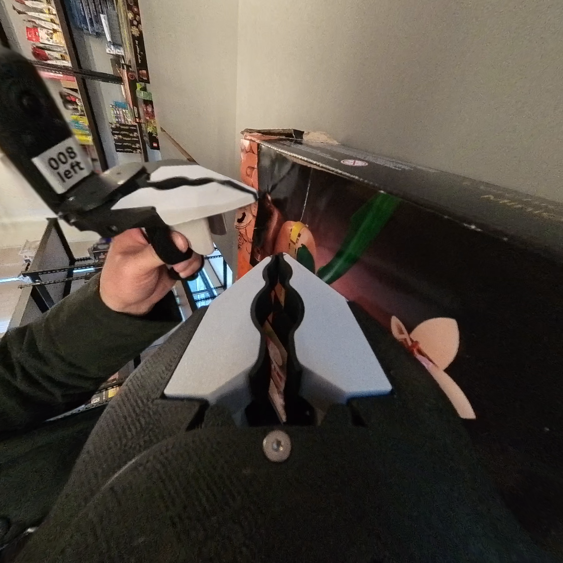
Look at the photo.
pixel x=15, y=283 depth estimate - 267.6 cm.
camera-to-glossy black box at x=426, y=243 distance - 6.6 cm.
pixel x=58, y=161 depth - 17.8 cm.
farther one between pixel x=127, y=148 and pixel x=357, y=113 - Pixel x=127, y=148.
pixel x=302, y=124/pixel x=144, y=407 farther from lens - Pixel x=302, y=124.
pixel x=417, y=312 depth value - 7.1 cm.
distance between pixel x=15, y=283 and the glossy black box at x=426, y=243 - 401.4 cm.
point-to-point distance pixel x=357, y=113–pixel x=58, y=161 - 21.9 cm.
